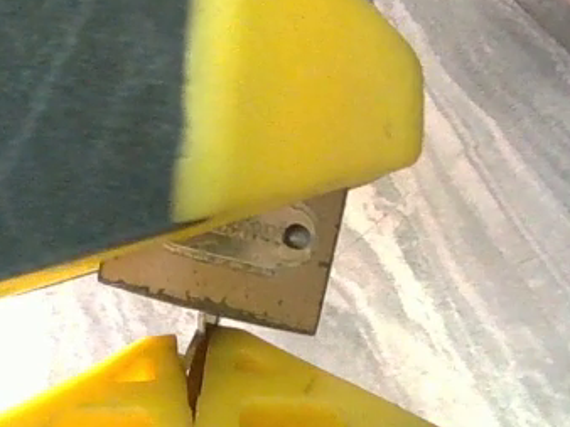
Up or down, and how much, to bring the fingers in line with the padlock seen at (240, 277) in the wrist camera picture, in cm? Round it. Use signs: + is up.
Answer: 2
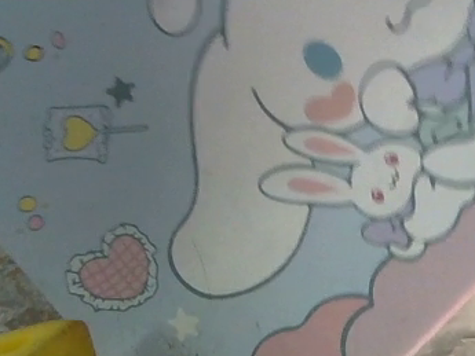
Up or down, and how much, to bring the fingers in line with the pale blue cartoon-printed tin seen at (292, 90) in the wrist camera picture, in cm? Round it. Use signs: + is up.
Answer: 4
